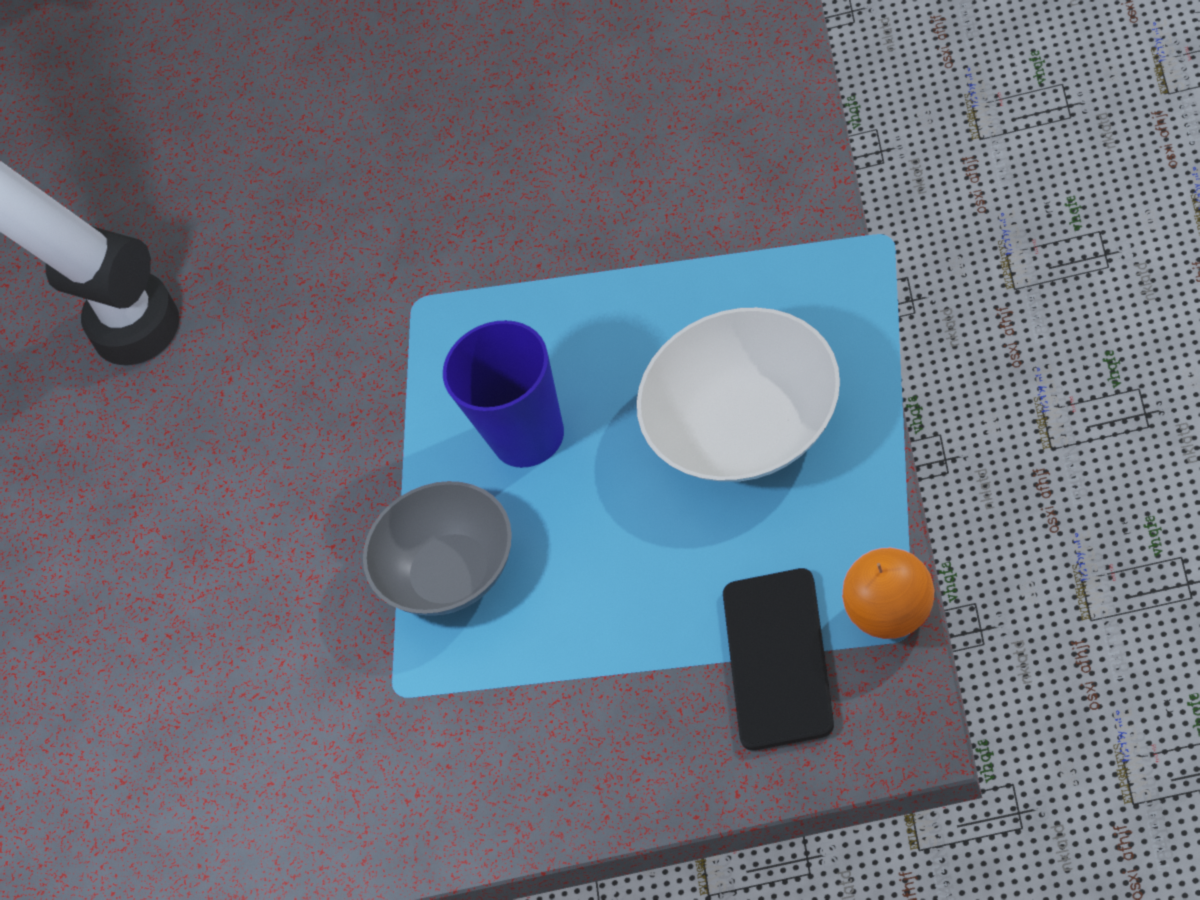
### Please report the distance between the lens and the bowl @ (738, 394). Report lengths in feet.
Roughly 8.7 feet.

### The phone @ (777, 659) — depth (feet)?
Roughly 8.2 feet.

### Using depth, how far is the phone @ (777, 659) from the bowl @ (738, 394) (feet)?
Roughly 0.8 feet.

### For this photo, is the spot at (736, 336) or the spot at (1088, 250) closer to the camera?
The spot at (736, 336).

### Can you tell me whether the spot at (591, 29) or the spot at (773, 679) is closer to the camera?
The spot at (773, 679).

